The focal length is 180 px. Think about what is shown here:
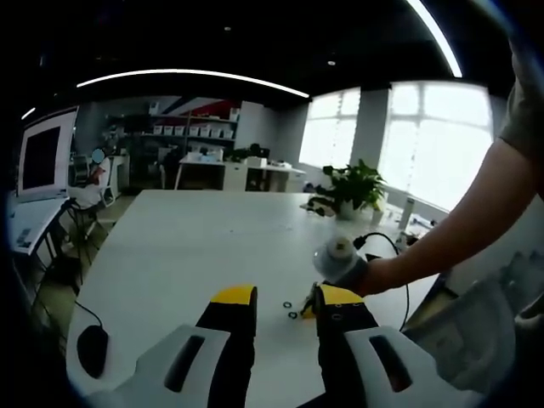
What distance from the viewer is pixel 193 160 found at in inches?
109.99

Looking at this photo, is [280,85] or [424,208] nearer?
[424,208]

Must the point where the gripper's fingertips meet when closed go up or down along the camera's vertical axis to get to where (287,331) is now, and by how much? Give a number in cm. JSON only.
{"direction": "down", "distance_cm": 17.9}

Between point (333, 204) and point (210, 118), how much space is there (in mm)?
5046

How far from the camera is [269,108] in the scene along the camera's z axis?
5256 millimetres

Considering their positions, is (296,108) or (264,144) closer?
(296,108)

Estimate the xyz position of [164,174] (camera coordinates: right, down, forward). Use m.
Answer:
(-2.579, -0.755, 3.250)

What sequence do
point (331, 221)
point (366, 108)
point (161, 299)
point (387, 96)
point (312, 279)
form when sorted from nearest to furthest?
point (161, 299) < point (312, 279) < point (331, 221) < point (387, 96) < point (366, 108)

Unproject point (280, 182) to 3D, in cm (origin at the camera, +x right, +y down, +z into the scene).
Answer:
(-5.8, -56.1, 370.2)

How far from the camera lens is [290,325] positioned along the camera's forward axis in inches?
11.75

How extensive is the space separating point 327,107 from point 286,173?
195.2 cm

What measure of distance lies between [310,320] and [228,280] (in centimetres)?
21.1

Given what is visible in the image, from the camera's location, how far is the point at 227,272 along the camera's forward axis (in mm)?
419

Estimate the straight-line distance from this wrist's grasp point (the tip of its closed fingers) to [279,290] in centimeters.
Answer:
30.4

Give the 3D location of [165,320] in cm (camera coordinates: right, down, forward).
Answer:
(-21.8, 20.5, 23.3)

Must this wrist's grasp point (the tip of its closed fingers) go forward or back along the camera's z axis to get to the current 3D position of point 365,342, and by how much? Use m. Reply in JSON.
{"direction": "back", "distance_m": 0.072}

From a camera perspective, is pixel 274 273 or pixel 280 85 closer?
pixel 274 273

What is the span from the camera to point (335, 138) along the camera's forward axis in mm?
3516

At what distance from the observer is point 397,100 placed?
6.974ft

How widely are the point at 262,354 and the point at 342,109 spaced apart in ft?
13.332

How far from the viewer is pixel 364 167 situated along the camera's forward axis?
3.127 ft

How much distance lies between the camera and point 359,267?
0.244m

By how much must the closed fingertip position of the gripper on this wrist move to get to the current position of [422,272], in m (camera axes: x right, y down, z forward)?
(0.214, 0.045, 0.074)

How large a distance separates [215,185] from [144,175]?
91.92 inches

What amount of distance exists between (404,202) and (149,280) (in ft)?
9.538

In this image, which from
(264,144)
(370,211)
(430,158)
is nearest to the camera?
(370,211)

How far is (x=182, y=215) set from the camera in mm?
684
